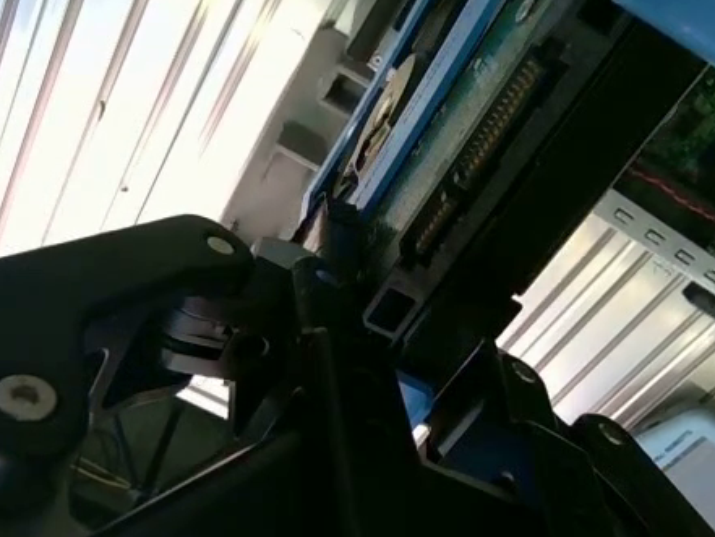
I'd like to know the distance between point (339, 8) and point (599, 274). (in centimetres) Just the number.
30
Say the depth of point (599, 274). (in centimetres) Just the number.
55
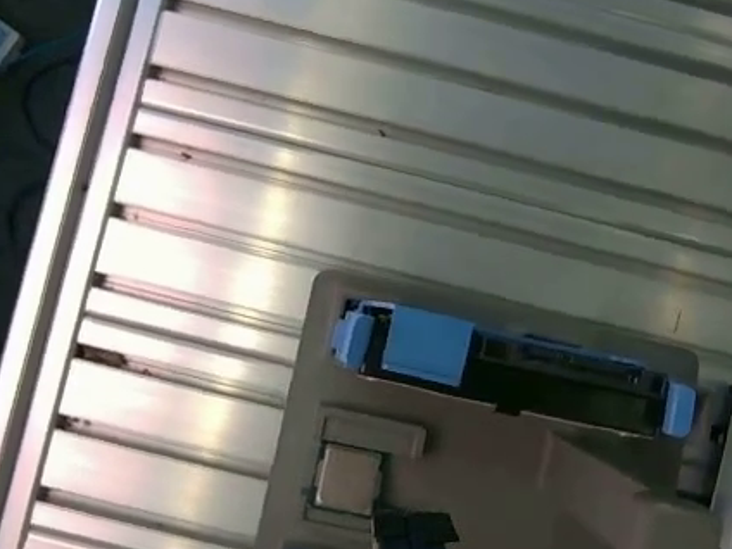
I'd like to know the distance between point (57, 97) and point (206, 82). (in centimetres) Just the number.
96
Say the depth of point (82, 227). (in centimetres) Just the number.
38
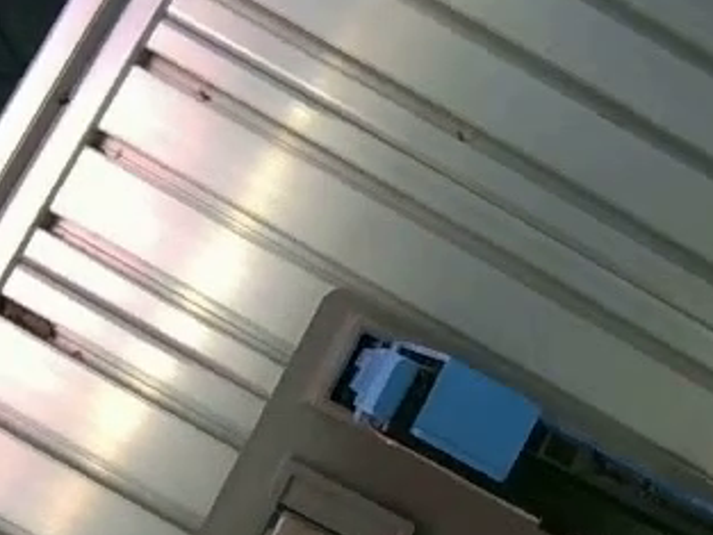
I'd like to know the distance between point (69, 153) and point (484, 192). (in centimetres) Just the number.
18
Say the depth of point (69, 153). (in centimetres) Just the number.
38
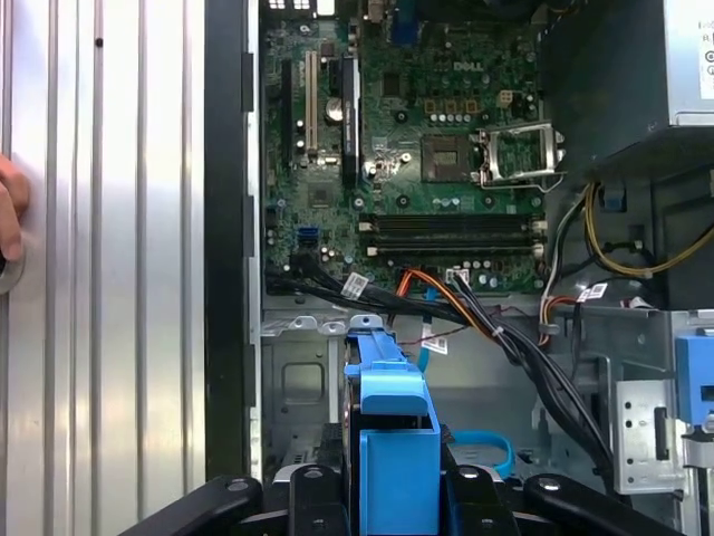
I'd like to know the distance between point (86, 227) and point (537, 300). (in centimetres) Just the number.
41
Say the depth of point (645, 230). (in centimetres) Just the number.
40
